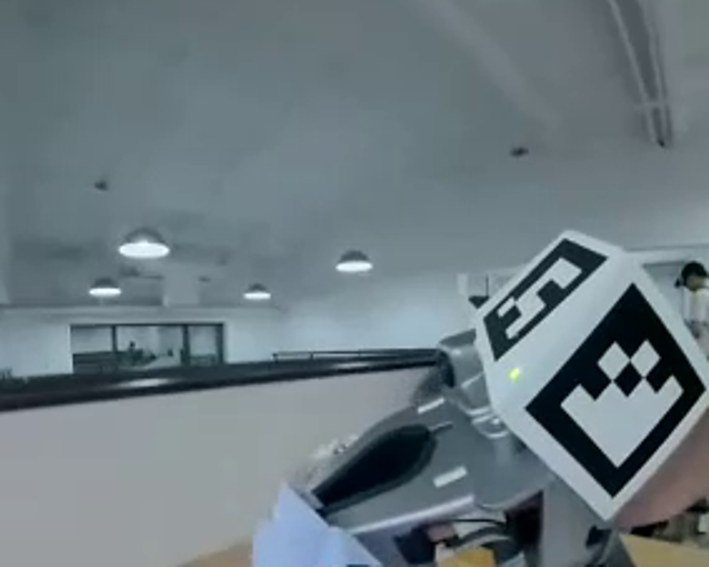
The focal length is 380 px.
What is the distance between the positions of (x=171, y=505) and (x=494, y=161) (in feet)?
17.697

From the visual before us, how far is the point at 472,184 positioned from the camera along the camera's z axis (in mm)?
5418

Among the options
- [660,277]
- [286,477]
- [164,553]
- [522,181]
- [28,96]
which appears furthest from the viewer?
[522,181]

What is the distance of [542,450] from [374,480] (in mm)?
108

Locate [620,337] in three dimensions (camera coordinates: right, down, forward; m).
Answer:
(0.083, 0.013, 0.105)

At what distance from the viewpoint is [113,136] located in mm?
3390

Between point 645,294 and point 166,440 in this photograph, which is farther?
point 166,440

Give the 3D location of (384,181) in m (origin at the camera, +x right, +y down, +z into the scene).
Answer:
(0.414, -1.406, 5.344)

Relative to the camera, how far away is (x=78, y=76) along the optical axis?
257.8 centimetres

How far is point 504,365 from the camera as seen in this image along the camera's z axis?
0.400 feet

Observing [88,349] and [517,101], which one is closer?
[517,101]

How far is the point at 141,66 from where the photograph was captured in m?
2.731

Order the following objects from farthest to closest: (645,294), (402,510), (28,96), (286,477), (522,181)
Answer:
(522,181) > (28,96) > (286,477) > (402,510) > (645,294)

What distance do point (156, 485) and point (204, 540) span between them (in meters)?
0.109

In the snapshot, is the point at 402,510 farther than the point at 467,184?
No

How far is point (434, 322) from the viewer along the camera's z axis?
19.340 ft

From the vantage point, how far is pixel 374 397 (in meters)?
0.680

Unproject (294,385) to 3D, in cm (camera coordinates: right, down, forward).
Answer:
(-9.2, 15.3, 55.8)

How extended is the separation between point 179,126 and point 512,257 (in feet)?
14.199

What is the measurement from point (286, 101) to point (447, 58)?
4.853ft

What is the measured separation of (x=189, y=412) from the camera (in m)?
0.432

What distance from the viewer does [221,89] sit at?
3.233 meters

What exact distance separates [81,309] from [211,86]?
414.4 centimetres
